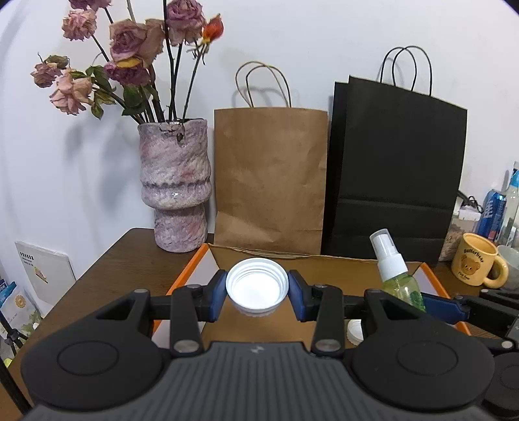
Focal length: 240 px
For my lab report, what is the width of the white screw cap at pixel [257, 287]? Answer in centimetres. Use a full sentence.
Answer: Edge to edge, the white screw cap at pixel [257, 287] spans 3.6 cm.
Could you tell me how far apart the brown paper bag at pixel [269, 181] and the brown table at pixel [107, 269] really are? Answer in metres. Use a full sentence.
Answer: In the real scene, the brown paper bag at pixel [269, 181] and the brown table at pixel [107, 269] are separated by 0.334 m, point to point.
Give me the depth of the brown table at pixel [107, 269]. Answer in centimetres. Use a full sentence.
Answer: The z-distance from the camera to the brown table at pixel [107, 269] is 36.8 cm.
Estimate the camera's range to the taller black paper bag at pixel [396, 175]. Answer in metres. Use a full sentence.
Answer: Seen from the camera, the taller black paper bag at pixel [396, 175] lies at a depth of 0.350 m.
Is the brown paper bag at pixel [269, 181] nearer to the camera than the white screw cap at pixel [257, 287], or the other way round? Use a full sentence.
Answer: Comparing the white screw cap at pixel [257, 287] and the brown paper bag at pixel [269, 181], the smaller distance from the camera belongs to the white screw cap.
